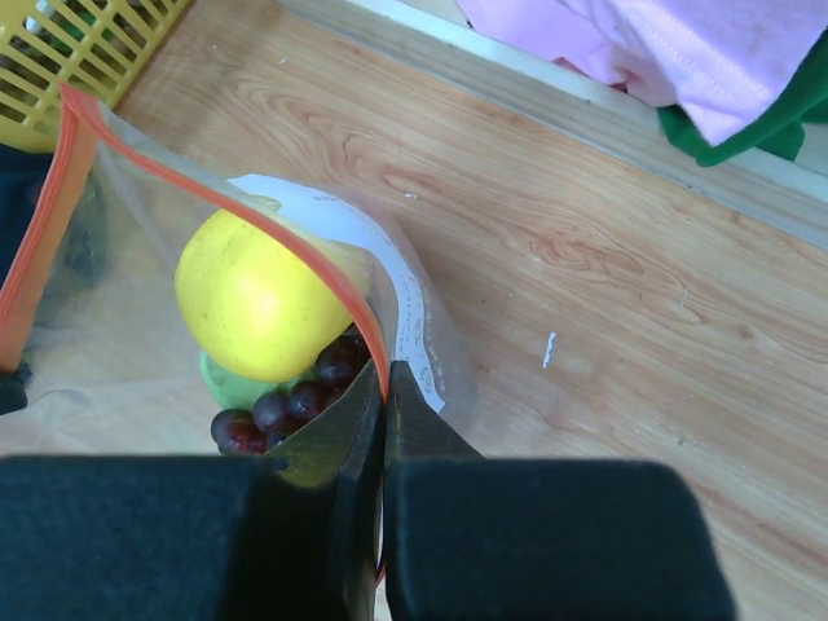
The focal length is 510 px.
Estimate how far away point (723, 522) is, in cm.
33.2
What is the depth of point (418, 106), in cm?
40.1
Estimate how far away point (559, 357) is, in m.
0.361
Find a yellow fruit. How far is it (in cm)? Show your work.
Pixel: (263, 316)
Opposite edges: (187, 245), (312, 361)
Apparent size = sqrt((312 - 187)^2 + (361 - 245)^2) = 171 px
Actual size: about 6.9 cm
Distance from the camera = focal length * actual size / apparent size = 510 * 6.9 / 171 = 20.6 cm
